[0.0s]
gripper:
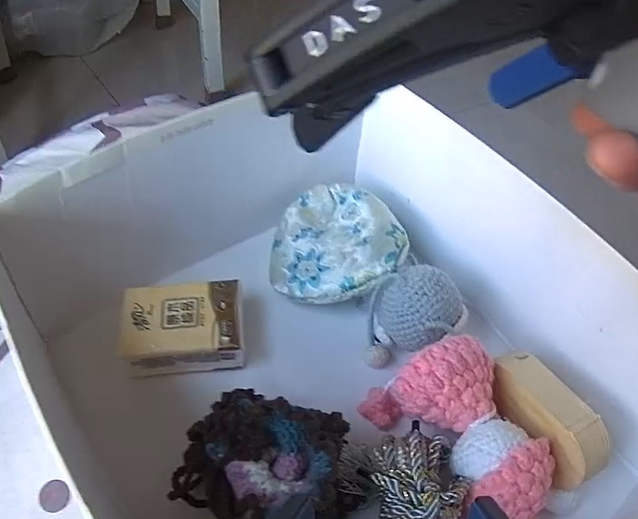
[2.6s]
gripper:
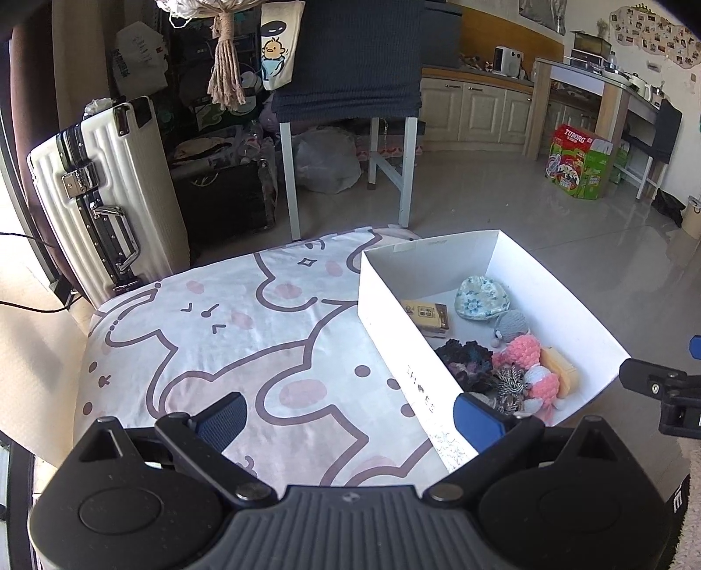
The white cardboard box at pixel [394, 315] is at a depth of 14.7 in.
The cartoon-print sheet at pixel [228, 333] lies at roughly 19.4 in from the camera.
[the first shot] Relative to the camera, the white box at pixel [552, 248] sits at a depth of 11.6 in.
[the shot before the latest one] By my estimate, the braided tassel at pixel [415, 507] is 9.4 in from the camera.
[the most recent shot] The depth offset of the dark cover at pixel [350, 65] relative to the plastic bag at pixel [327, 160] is -21.2 in.
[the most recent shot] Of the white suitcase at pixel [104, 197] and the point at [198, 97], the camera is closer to the white suitcase at pixel [104, 197].
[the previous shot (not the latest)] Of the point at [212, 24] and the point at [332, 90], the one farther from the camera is the point at [212, 24].
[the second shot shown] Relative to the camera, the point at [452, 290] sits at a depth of 22.1 in.
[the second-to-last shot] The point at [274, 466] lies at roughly 9.9 in from the camera.
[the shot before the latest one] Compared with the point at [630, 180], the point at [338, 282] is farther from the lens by 8.5 in.
